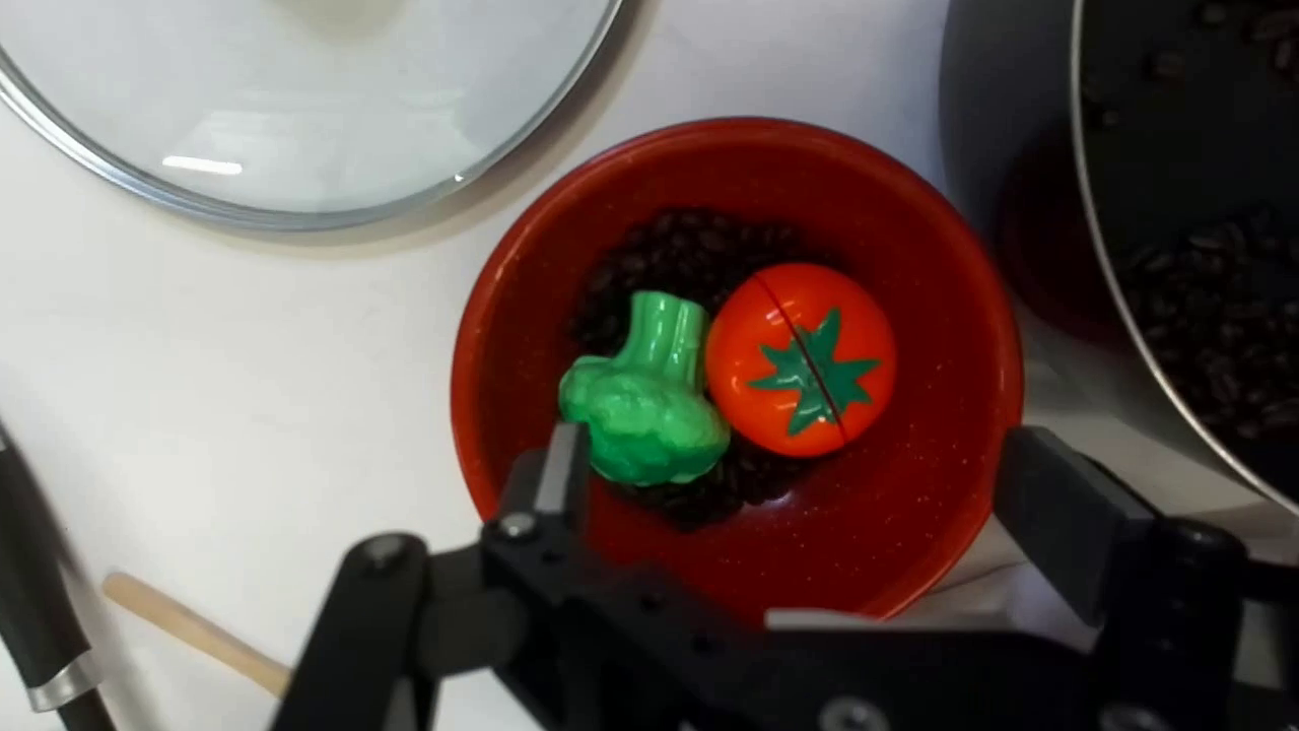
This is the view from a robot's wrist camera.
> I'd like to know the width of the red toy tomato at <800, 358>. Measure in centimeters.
5.3 centimeters
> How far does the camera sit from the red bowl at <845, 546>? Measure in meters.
0.224 meters
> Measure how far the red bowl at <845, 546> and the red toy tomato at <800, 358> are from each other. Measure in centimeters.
6.2 centimeters
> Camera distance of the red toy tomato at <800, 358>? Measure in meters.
0.206 meters
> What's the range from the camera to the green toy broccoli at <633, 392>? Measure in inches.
8.5 inches
